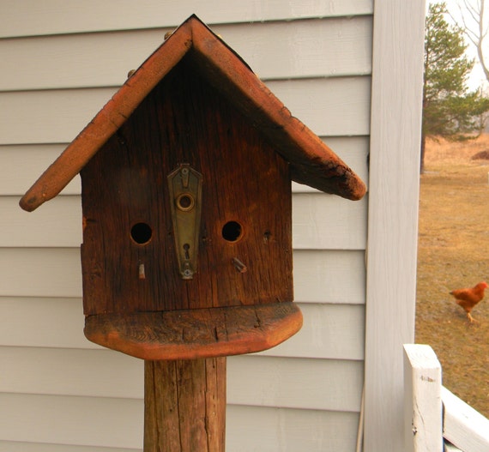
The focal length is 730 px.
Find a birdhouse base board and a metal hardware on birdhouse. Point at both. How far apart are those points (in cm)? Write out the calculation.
Birdhouse base board: pixel (196, 331), depth ≈ 110.1 cm
Metal hardware on birdhouse: pixel (186, 216), depth ≈ 114.0 cm
Difference across the image ≈ 17.4 cm
Depth difference = 114.0 − 110.1 = 3.9 cm
Total distance = √(difference across the image² + depth difference²) = √(17.4² + 3.9²) = 17.8 cm
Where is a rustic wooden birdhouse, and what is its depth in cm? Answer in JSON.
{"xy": [190, 206], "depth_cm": 114.3}
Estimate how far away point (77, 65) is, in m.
1.61
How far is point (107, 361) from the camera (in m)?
1.70
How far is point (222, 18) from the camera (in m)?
1.55
